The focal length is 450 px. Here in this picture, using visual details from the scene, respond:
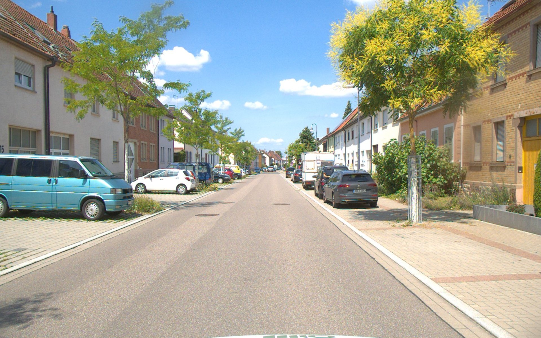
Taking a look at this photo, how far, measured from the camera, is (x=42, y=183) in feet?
44.7

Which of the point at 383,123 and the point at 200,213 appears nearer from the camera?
the point at 200,213

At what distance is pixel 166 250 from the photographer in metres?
8.68

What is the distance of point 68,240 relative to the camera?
9917 mm

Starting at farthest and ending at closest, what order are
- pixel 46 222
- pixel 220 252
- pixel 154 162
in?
pixel 154 162, pixel 46 222, pixel 220 252

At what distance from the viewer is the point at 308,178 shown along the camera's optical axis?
32.8 meters

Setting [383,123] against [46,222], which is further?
[383,123]

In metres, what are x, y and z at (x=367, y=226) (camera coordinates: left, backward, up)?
(-2.56, -12.63, -1.59)

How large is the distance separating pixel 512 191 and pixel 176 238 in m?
12.7

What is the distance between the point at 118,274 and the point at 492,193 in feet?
50.2

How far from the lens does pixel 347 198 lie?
17.5 meters

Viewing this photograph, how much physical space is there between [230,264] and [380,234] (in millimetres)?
4943

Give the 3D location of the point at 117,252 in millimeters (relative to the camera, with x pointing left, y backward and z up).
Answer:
(2953, -8507, -1539)

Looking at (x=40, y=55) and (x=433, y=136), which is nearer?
(x=40, y=55)

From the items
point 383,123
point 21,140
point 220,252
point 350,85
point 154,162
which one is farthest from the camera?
point 154,162

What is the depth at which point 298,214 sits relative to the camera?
16.4 metres

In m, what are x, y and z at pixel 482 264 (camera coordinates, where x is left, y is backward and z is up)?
(-3.36, -7.35, -1.51)

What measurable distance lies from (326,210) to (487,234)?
7.88 metres

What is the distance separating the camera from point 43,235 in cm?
1042

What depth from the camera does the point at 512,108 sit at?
16.9 m

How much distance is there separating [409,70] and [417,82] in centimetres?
222

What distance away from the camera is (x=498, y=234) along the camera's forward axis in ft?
34.4

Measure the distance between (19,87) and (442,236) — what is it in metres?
19.8
